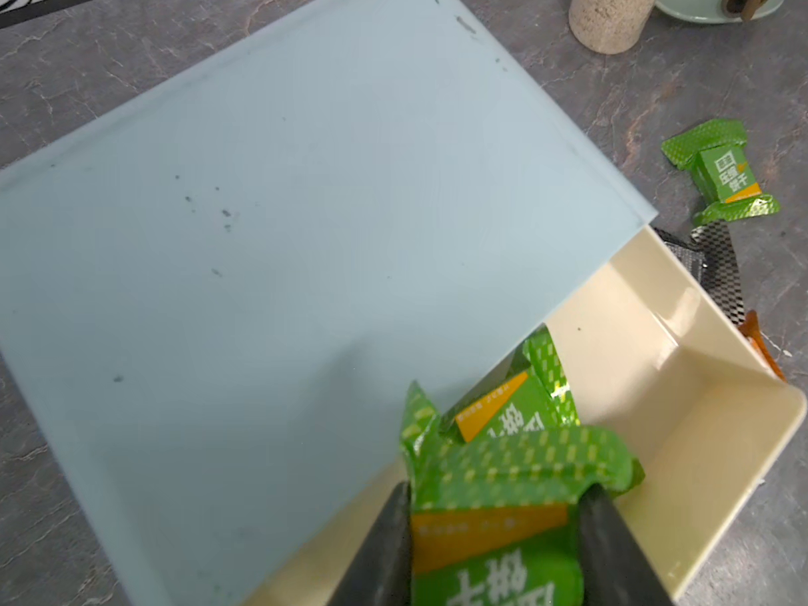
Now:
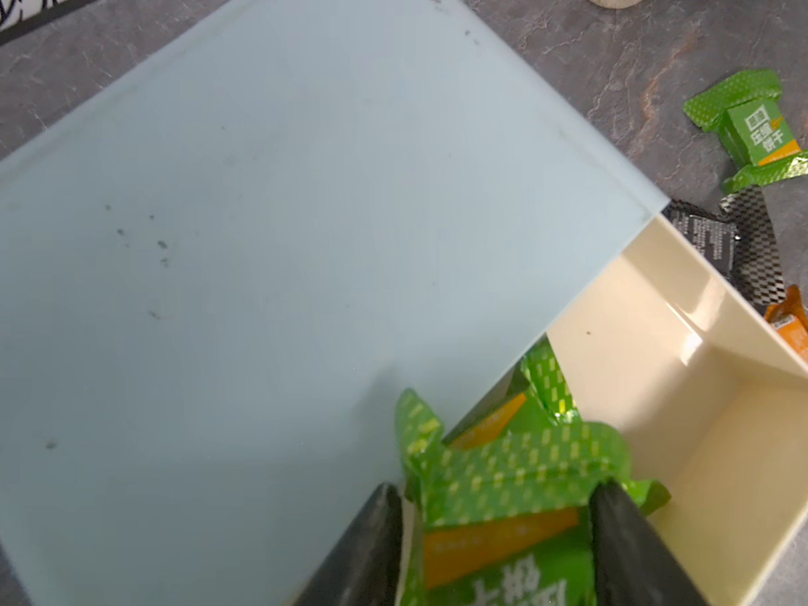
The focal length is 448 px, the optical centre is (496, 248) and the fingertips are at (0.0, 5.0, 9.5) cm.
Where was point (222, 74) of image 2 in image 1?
[286, 74]
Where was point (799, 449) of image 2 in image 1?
[751, 435]
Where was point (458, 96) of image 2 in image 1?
[489, 112]
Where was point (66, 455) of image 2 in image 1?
[128, 387]
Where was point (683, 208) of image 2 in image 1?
[660, 234]
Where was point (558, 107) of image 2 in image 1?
[568, 128]
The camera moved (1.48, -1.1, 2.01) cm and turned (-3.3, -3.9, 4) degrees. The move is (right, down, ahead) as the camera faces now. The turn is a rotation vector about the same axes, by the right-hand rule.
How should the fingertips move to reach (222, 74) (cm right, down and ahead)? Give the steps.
In image 1: (286, 74)
Lens distortion: small
With the camera's turn undone = (286, 74) rotated by (3.3, 3.9, -4) degrees = (305, 63)
Shift in x = 305 - 222 = 83 px
Pixels from centre = 305 - 496 = -191 px
Depth = (focal length * move right - pixels from centre * move ahead) / shift = (448 * 1.48 - (-191) * 2.01) / 83 = (663.04 - (-383.91)) / 83 = 1046.95 / 83 = 12.6 cm
Right of the camera ≈ -7.7 cm
Down from the camera ≈ -4.6 cm
Offset = (right, down, depth) - fingertips = (-7.7, -4.6, 12.6) - (0.0, 5.0, 9.5) = (-7.7, -9.6, 3.1) cm
Would closing now pinch that exact spot? no
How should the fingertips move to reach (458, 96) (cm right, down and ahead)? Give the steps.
In image 1: (489, 112)
Lens distortion: small
With the camera's turn undone = (489, 112) rotated by (3.3, 3.9, -4) degrees = (509, 83)
Shift in x = 509 - 458 = 51 px
Pixels from centre = 509 - 496 = 13 px
Depth = (focal length * move right - pixels from centre * move ahead) / shift = (448 * 1.48 - 13 * 2.01) / 51 = (663.04 - 26.13) / 51 = 636.91 / 51 = 12.5 cm
Right of the camera ≈ -1.1 cm
Down from the camera ≈ -4.0 cm
Offset = (right, down, depth) - fingertips = (-1.1, -4.0, 12.5) - (0.0, 5.0, 9.5) = (-1.1, -9.0, 3.0) cm
Would closing now pinch that exact spot? no
